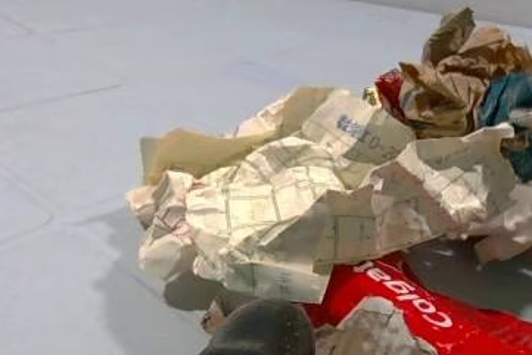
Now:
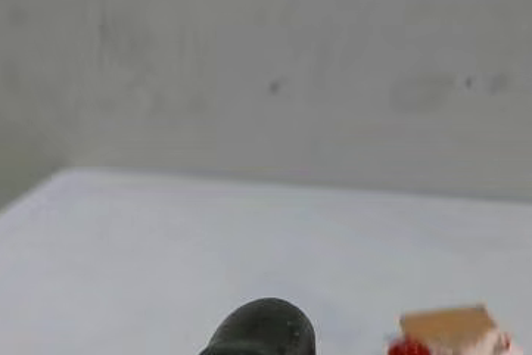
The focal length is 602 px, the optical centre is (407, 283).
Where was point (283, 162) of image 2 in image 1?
out of view
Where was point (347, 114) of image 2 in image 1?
out of view
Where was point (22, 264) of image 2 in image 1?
out of view
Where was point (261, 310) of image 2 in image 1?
on the gripper
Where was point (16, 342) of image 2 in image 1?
out of view
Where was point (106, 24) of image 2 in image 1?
out of view
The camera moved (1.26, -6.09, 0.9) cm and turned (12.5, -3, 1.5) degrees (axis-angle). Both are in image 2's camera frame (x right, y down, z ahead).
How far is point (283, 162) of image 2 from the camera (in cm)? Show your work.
Same point in image 1: out of view, so can't triangulate
Depth by eye ≈ 85.3 cm
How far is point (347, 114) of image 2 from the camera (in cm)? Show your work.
Same point in image 1: out of view, so can't triangulate
Depth by eye ≈ 84.3 cm
